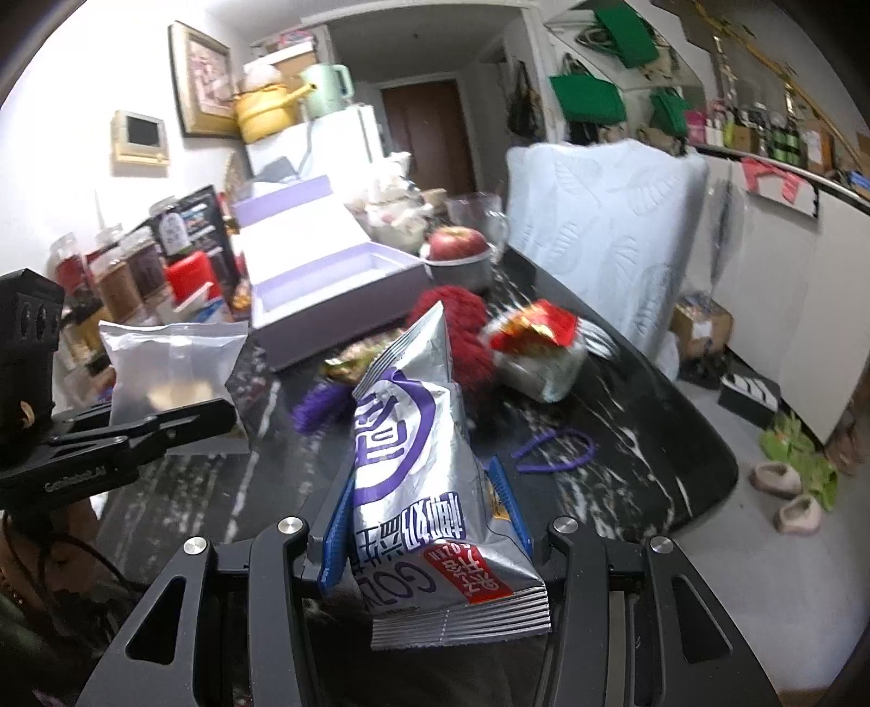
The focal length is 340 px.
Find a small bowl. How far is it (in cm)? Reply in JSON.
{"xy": [472, 273], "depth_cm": 39.3}
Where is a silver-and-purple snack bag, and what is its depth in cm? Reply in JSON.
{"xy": [436, 575], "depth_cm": 6.9}
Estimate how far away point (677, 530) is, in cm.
14.7
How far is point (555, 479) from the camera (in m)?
0.191
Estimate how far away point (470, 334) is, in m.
0.237
